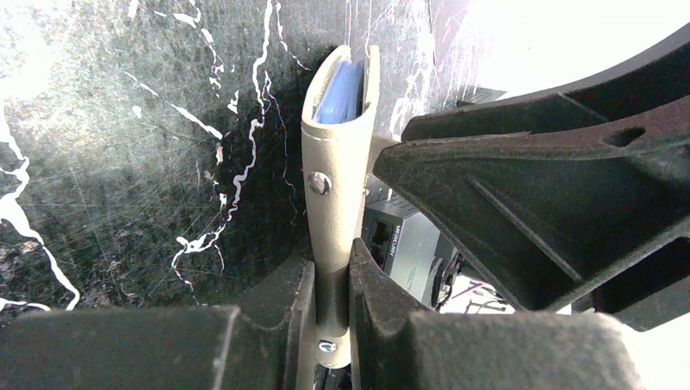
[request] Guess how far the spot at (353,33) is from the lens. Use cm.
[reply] Approximately 15.2 cm.
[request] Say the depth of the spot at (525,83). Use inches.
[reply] 26.3 in from the camera.
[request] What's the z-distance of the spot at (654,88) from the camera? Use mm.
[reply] The depth is 131 mm.
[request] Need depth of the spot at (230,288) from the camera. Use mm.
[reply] Depth: 130 mm.
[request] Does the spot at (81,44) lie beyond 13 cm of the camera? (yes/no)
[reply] No.
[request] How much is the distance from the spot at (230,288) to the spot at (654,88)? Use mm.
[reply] The distance is about 165 mm.
